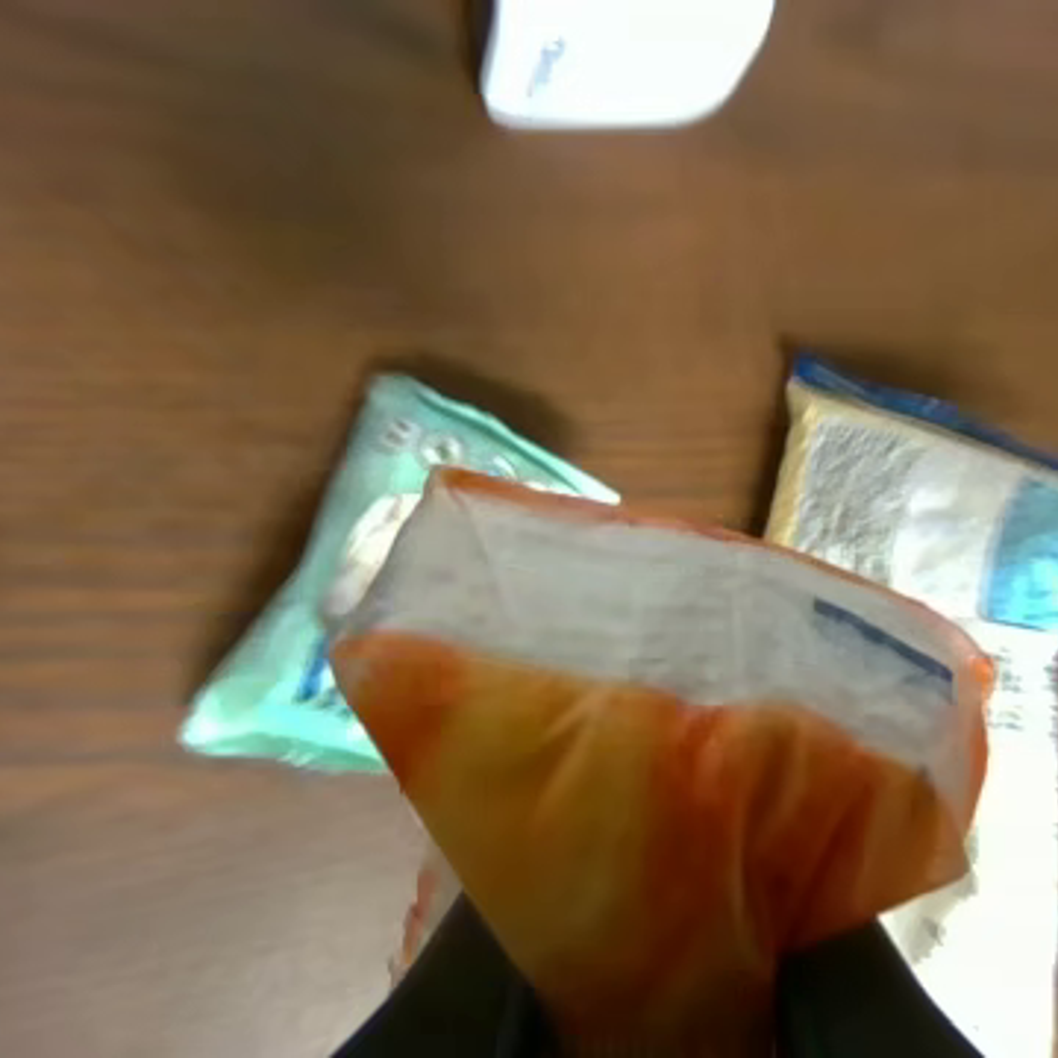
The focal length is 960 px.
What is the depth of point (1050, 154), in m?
0.400
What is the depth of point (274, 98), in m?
0.291
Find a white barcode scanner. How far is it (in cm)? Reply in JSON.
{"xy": [601, 63], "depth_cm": 27.7}
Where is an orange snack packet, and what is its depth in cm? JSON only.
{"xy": [671, 715], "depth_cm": 7.0}
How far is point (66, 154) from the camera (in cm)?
26.9
